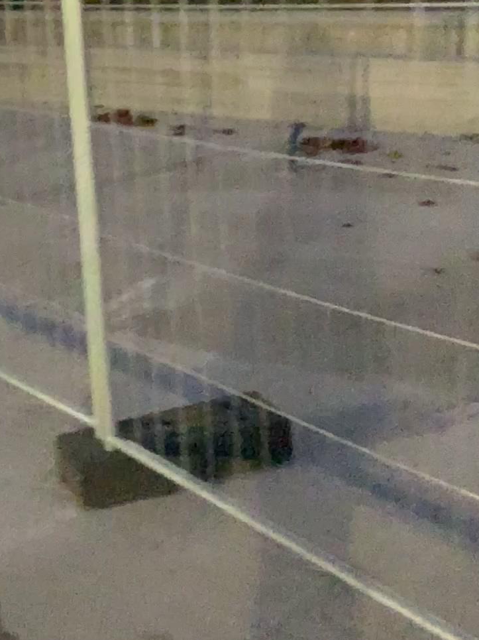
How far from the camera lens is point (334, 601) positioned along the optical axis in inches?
96.6

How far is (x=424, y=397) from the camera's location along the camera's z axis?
3.51m

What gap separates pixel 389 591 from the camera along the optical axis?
2.46 metres

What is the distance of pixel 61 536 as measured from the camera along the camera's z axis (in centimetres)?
277

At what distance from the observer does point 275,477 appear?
2.57 metres

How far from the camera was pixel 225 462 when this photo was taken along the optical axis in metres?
2.70

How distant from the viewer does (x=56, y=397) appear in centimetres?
353

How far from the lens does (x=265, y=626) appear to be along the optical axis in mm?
2382
